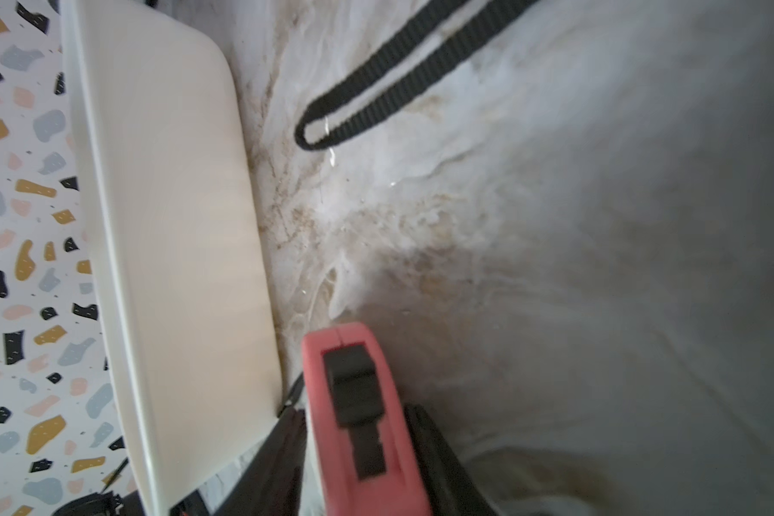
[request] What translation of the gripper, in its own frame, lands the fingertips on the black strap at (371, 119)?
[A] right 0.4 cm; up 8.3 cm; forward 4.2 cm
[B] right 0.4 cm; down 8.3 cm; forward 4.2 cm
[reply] [A] right 0.4 cm; up 8.3 cm; forward 4.2 cm
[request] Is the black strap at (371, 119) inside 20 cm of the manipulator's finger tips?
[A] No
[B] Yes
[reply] [B] Yes
